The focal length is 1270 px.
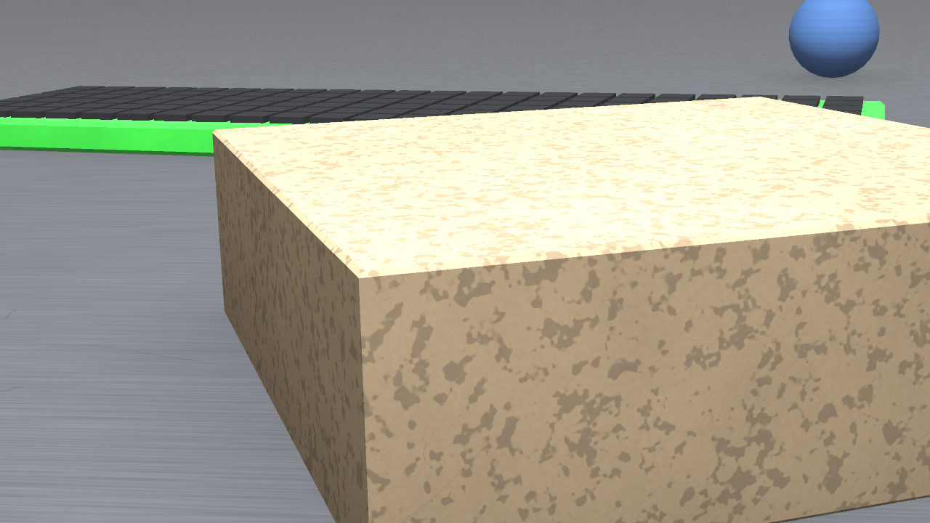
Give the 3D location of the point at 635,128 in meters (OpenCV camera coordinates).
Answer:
(0.038, -0.030, 0.284)

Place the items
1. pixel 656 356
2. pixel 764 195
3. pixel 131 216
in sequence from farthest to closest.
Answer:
pixel 131 216, pixel 764 195, pixel 656 356

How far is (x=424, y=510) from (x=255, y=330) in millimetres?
97

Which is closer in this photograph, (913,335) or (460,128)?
(913,335)

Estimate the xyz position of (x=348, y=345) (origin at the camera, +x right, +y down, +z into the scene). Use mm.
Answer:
(-16, 11, 171)

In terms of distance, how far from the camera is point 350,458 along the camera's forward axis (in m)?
0.176

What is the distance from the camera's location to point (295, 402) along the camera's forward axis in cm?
21.8

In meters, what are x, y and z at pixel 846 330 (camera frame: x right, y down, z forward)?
(0.056, 0.010, 0.185)

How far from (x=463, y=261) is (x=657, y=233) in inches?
1.20

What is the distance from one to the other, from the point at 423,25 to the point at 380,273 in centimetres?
141.2

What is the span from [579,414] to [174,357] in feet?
0.420

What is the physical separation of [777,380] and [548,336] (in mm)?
37

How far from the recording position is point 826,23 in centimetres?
80.0

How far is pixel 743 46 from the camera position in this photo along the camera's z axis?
1.109 metres

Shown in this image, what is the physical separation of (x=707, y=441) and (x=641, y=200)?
1.62 inches

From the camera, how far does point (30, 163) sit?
0.548 metres

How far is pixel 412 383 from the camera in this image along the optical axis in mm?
166

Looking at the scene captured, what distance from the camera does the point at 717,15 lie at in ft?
5.366

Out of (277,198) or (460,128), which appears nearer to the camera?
(277,198)

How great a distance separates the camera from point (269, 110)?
57.2cm

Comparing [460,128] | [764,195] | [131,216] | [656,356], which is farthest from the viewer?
[131,216]

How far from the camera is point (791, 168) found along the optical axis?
228 mm
